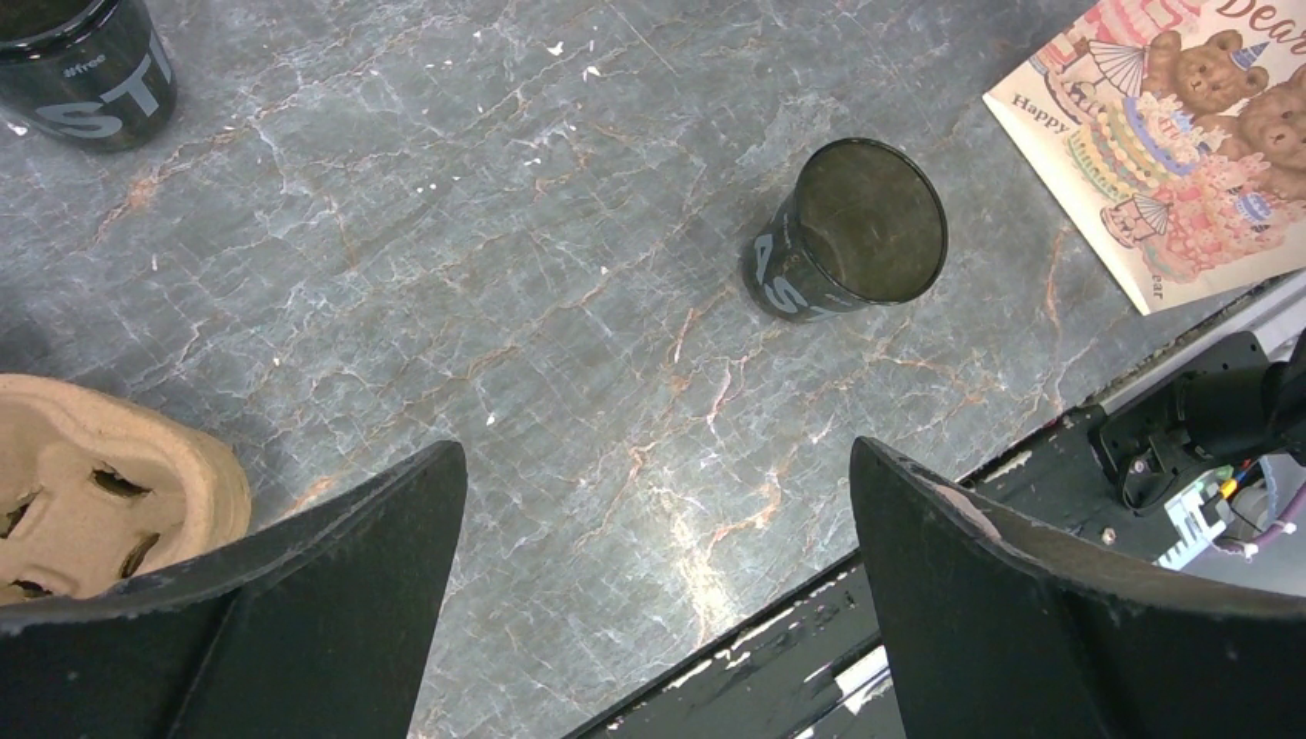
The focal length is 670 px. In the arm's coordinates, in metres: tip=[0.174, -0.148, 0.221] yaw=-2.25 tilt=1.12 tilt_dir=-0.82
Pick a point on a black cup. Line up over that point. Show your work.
Black cup: at (846, 254)
Where the gripper would land: (543, 493)
Error right in the image: about 0.178 m
Error up in the image: about 0.145 m
Image right, in the arm's axes = (cos(yaw), sin(yaw)) = (cos(-2.25), sin(-2.25)) = (-0.628, -0.778)
Image up, in the arm's axes = (-sin(yaw), cos(yaw)) = (0.778, -0.628)
Move = error right * image right + error up * image up = 0.178 * (-0.628, -0.778) + 0.145 * (0.778, -0.628) = (0.001, -0.230) m
Target = tip + move = (0.174, -0.148) + (0.001, -0.230) = (0.175, -0.378) m
Distance to move = sqrt(0.001^2 + (-0.230)^2) = 0.230 m
Lined up to begin with (within 0.02 m)? 0.230 >= 0.02, so no
